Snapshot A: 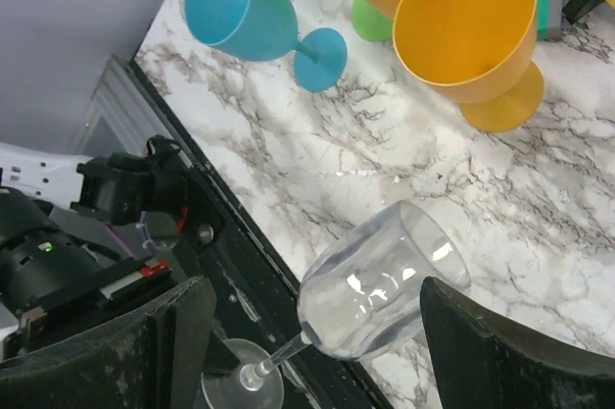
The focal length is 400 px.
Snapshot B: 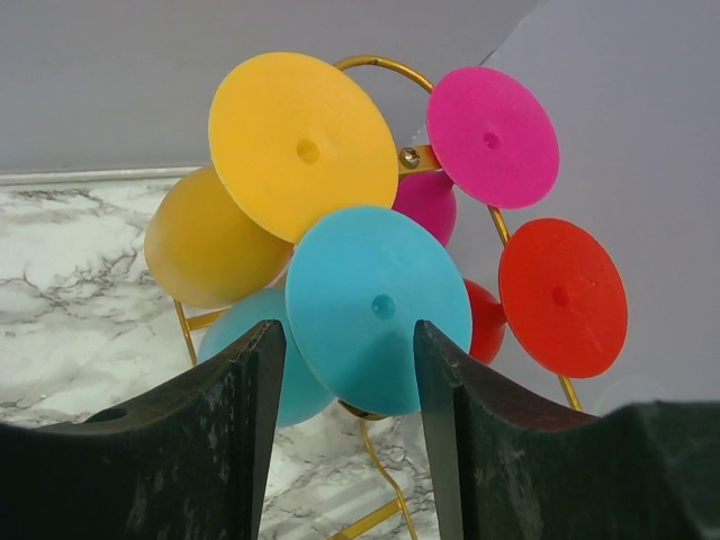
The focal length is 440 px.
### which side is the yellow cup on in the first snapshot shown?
right

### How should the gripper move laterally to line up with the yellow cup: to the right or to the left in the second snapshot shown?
left

